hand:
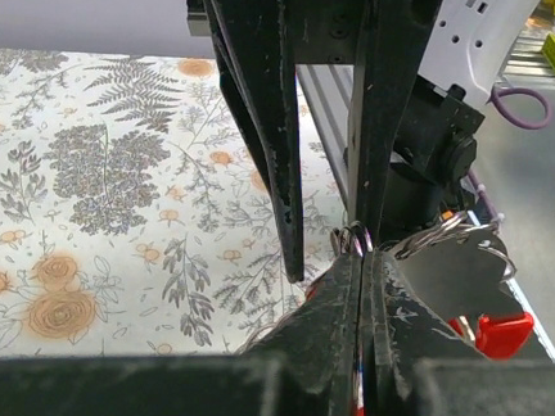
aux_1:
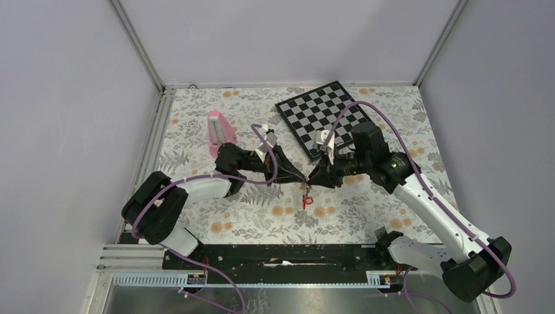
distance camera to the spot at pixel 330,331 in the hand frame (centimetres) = 8.9
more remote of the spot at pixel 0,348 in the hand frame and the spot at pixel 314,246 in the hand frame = spot at pixel 314,246 in the hand frame
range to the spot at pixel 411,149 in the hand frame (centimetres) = 42.7
